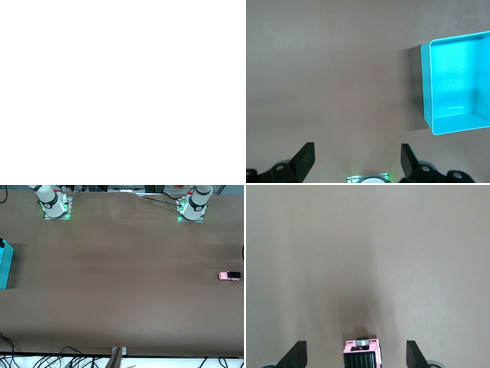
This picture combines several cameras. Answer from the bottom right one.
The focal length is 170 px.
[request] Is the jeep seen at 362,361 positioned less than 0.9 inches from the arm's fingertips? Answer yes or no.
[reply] no
